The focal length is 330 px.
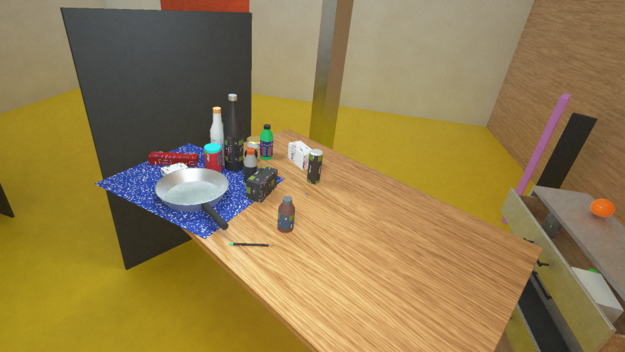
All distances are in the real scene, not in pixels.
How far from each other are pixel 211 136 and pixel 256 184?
0.335m

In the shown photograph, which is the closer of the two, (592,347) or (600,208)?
(592,347)

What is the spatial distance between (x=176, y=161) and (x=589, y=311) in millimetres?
1454

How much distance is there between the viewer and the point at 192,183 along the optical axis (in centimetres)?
122.9

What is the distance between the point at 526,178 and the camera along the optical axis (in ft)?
7.650

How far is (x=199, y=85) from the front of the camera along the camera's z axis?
1.669 m

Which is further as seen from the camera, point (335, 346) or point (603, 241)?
point (603, 241)

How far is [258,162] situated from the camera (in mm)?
1431

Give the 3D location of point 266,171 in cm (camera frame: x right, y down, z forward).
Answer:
(-16.9, -1.7, 121.4)

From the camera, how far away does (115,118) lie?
1438 millimetres

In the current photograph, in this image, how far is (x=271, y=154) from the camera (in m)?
1.458

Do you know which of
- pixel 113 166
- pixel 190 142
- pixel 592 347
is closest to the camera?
pixel 592 347

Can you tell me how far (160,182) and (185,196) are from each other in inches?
3.90

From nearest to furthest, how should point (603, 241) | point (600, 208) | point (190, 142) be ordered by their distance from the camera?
point (603, 241)
point (600, 208)
point (190, 142)

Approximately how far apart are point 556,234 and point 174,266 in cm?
185.7

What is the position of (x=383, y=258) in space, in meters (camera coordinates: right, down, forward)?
(0.210, 0.246, 0.989)

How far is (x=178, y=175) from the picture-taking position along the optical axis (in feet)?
3.991

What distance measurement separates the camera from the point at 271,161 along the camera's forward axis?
1.448 m

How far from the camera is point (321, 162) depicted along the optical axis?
1.277 m

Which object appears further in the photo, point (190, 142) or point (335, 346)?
point (190, 142)

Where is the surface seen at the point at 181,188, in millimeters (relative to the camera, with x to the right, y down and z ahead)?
(-471, 46, 1190)

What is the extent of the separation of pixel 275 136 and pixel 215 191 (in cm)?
57.2

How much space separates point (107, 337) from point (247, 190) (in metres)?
0.984
